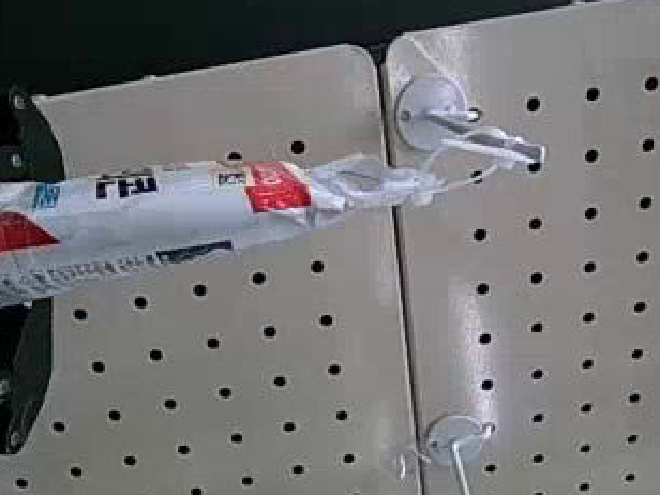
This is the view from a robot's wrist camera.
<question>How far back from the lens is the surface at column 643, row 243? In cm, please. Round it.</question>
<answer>Roughly 26 centimeters from the viewpoint.</answer>
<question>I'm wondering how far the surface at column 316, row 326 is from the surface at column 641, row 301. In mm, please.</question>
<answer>Around 178 millimeters.</answer>
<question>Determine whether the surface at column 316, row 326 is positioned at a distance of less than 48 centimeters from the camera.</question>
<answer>yes</answer>
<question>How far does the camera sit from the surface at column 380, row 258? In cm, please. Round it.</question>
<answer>The camera is 23 centimeters from the surface at column 380, row 258.</answer>
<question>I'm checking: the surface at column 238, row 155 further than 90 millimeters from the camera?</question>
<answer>yes</answer>
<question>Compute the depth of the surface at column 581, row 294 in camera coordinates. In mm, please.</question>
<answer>It's about 259 millimeters away.</answer>
